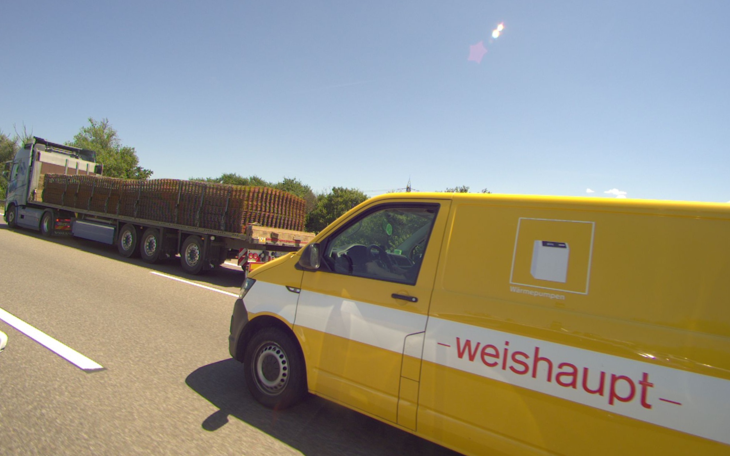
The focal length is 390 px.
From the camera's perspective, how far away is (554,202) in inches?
92.6

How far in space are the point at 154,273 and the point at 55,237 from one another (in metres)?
7.83

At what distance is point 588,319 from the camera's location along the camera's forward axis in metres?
2.07

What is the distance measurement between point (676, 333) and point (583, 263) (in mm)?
522

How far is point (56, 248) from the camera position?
12.2m

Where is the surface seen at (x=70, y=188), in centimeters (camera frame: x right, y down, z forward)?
(-1124, -144, 1489)

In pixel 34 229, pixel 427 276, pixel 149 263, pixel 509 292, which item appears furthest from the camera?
pixel 34 229

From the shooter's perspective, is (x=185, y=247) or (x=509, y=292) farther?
(x=185, y=247)

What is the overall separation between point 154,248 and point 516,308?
37.2ft

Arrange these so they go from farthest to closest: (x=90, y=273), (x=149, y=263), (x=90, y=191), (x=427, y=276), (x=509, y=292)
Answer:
(x=90, y=191) > (x=149, y=263) > (x=90, y=273) > (x=509, y=292) > (x=427, y=276)

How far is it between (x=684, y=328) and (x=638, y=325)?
0.20 m

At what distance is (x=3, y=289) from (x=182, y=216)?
191 inches

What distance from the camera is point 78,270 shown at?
8.87 m

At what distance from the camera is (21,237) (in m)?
14.3

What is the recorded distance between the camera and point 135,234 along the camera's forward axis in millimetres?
11850

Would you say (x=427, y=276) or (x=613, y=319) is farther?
(x=427, y=276)

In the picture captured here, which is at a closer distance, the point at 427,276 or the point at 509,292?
the point at 427,276

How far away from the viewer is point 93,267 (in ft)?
31.0

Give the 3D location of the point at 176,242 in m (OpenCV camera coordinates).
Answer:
(-5.15, 0.39, 10.60)

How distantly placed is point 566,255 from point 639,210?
446 mm

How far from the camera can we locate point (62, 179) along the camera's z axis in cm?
1489

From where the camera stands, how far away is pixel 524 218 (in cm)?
248

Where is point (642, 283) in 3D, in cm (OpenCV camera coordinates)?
(148, 28, 203)
